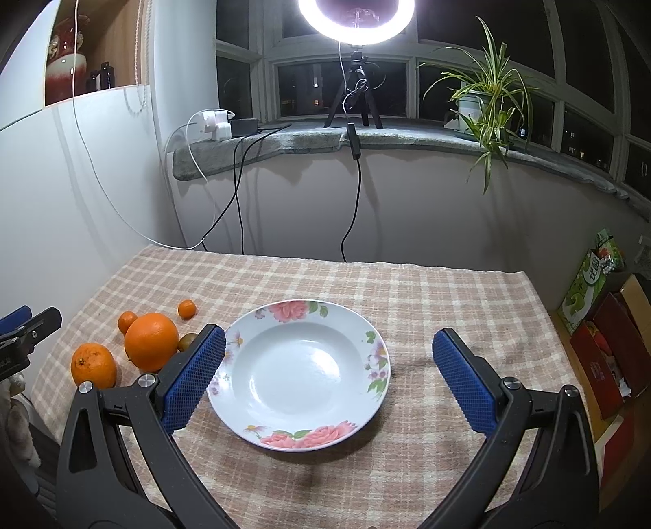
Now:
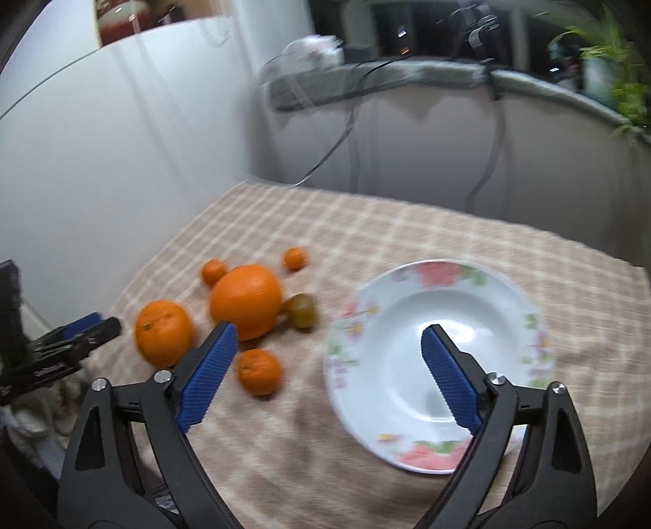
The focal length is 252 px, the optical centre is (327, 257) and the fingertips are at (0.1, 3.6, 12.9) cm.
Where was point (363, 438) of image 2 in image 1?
[234, 429]
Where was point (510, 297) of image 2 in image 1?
[352, 321]
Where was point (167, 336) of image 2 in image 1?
[97, 370]
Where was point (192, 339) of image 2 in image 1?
[116, 375]
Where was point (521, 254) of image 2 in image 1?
[377, 286]
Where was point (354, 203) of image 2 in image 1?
[235, 262]
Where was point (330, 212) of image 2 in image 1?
[216, 270]
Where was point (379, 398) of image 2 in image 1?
[245, 403]
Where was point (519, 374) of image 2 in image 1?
[363, 378]
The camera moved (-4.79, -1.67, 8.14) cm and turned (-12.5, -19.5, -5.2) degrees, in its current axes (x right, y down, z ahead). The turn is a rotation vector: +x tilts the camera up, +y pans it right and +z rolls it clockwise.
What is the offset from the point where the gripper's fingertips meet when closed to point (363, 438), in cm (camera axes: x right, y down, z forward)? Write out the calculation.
Same point in image 1: (234, 429)
Lens distortion: noticeable, but triangulation still works here
Corrected for the turn = (234, 429) rotated by (12.5, 19.5, 5.2) degrees = (318, 346)
Disparity in y = 346 - 438 = -92 px
Pixels from centre = 346 - 257 = 89 px
Depth = (focal length * move down - pixels from centre * move ahead) / disparity = (252 * (-1.67) - 89 * 8.14) / (-92) = (-420.84 - 724.46) / (-92) = -1145.3 / (-92) = 12.4 cm
Right of the camera ≈ 2.3 cm
Down from the camera ≈ 11.1 cm
Offset = (right, down, depth) - fingertips = (2.3, 11.1, 12.4) - (0.1, 3.6, 12.9) = (2.2, 7.5, -0.5) cm
Between the fingers? no
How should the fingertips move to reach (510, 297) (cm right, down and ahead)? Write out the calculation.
Same point in image 1: (352, 321)
Lens distortion: too large to triangulate
Estimated depth ≈ 17.7 cm
Right of the camera ≈ 16.2 cm
Down from the camera ≈ 3.6 cm
Offset = (right, down, depth) - fingertips = (16.2, 3.6, 17.7) - (0.1, 3.6, 12.9) = (16.1, 0.0, 4.8) cm
Between the fingers? no
